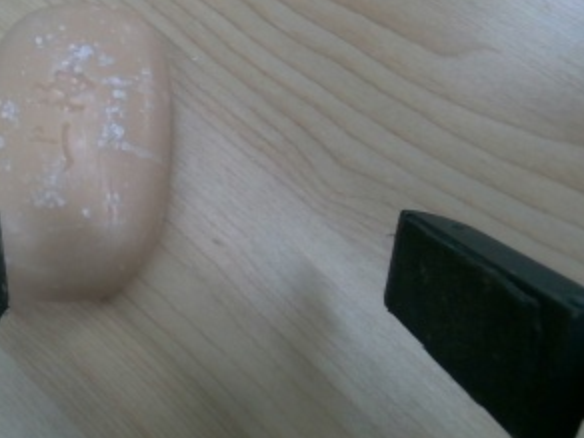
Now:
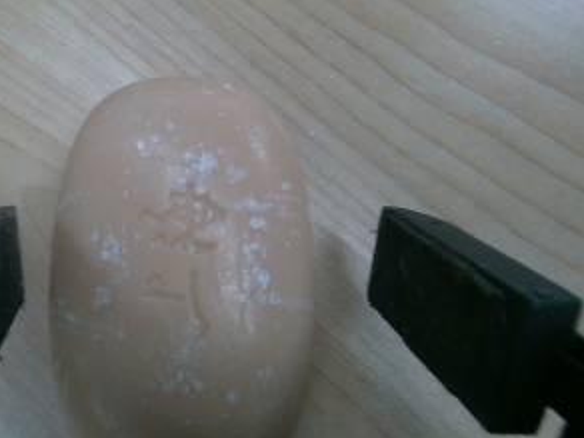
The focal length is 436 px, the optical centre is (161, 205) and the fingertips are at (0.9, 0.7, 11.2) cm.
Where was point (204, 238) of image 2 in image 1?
[76, 102]
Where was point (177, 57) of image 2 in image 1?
[93, 1]
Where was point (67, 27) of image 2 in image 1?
out of view
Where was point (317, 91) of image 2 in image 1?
[201, 27]
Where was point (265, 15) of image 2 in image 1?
out of view
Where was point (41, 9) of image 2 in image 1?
out of view
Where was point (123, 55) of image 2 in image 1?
[52, 0]
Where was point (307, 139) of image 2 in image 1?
[189, 61]
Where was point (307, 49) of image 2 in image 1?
out of view
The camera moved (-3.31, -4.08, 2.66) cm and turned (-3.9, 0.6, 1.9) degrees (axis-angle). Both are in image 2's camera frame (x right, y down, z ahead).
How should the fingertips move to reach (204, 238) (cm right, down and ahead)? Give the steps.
In image 1: (76, 102)
Lens distortion: small
Corrected for the turn = (76, 102) rotated by (3.9, -0.6, -1.9) degrees = (66, 73)
Shift in y = 73 - 238 = -165 px
Pixels from centre = 73 - 205 = -132 px
Depth = (focal length × move down - pixels from centre × move ahead) / shift = (436 × (-4.08) - (-132) × 2.66) / (-165) = (-1778.88 - (-351.12)) / (-165) = -1427.76 / (-165) = 8.7 cm
Right of the camera = (x - centre x) × depth / focal length = (204 - 161) × 8.7 / 436 = 0.9 cm
Down from the camera = (y - centre y) × depth / focal length = (238 - 205) × 8.7 / 436 = 0.7 cm
Offset = (right, down, depth) - fingertips = (0.9, 0.7, 8.7) - (0.9, 0.7, 11.2) = (0.0, 0.0, -2.5) cm
Would the fingertips close on that exact spot? yes
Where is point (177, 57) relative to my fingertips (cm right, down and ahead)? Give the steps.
In image 1: (93, 1)
Lens distortion: small
Corrected for the turn = (93, 1) rotated by (3.9, -0.6, -1.9) degrees = (78, -34)
Shift in x = 78 - 177 = -99 px
Pixels from centre = 78 - 161 = -83 px
Depth = (focal length × move right - pixels from centre × move ahead) / shift = (436 × (-3.31) - (-83) × 2.66) / (-99) = (-1443.16 - (-220.78)) / (-99) = -1222.38 / (-99) = 12.3 cm
Right of the camera = (x - centre x) × depth / focal length = (177 - 161) × 12.3 / 436 = 0.5 cm
Down from the camera = (y - centre y) × depth / focal length = (57 - 205) × 12.3 / 436 = -4.2 cm
Offset = (right, down, depth) - fingertips = (0.5, -4.2, 12.3) - (0.9, 0.7, 11.2) = (-0.4, -4.9, 1.1) cm
Would the fingertips close on that exact spot? no
